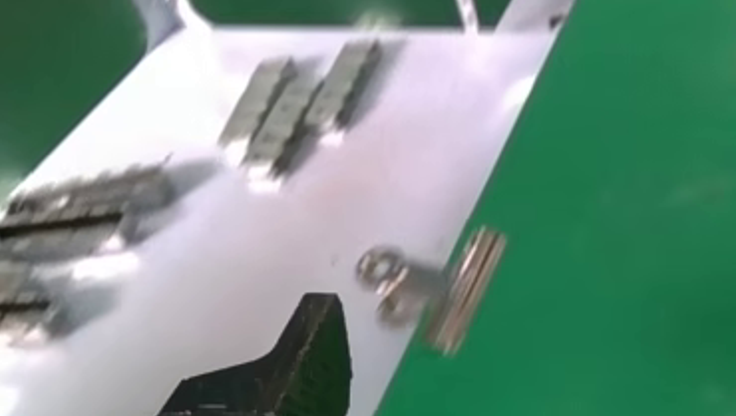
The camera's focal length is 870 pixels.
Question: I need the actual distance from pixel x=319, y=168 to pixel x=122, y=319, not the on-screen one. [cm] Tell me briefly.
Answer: Around 18.2 centimeters, point to point.

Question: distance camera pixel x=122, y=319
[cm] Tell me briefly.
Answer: 64.3 centimeters.

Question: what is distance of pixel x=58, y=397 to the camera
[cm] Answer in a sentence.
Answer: The depth is 60.6 centimeters.

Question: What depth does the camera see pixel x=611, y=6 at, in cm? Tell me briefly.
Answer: Roughly 56.6 centimeters.

